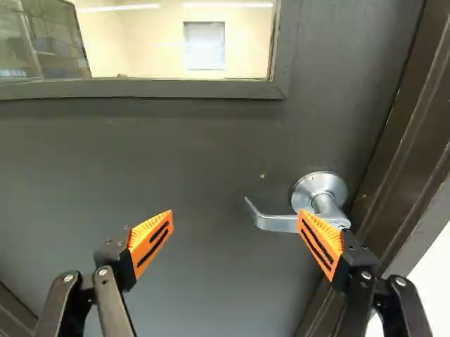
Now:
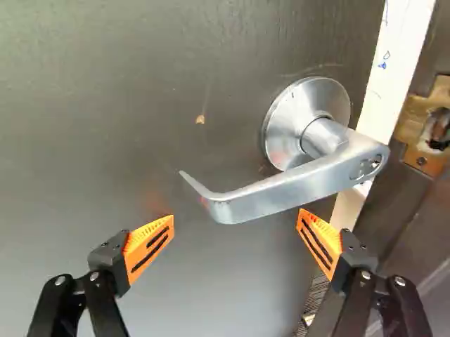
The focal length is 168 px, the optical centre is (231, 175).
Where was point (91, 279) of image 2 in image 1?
on the gripper
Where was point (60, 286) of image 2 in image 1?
on the gripper
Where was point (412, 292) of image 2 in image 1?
on the gripper
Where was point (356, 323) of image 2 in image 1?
on the gripper
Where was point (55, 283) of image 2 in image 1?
on the gripper
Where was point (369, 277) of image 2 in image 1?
on the gripper
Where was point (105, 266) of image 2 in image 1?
on the gripper
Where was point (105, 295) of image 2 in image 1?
on the gripper
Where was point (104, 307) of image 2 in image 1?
on the gripper
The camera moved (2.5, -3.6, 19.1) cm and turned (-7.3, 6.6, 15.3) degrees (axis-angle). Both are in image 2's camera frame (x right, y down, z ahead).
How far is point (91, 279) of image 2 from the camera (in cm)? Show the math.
Match in image 1: it moves with the camera, so can't triangulate
Estimated depth ≈ 9.7 cm
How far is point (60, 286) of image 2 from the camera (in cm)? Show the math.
Match in image 1: it moves with the camera, so can't triangulate
Estimated depth ≈ 9.2 cm
